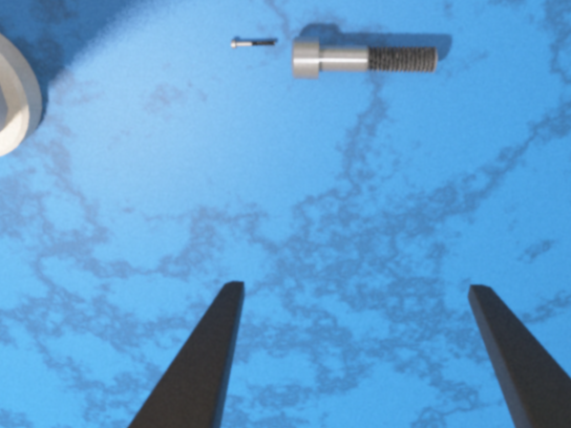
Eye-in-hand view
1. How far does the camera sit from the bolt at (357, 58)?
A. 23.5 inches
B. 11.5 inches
B
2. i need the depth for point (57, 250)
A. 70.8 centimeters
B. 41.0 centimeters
B
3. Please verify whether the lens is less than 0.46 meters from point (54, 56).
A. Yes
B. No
A
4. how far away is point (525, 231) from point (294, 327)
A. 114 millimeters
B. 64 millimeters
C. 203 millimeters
C
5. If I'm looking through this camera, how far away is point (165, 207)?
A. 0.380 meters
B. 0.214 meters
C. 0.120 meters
A
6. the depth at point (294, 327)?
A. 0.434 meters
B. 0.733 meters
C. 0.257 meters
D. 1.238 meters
A
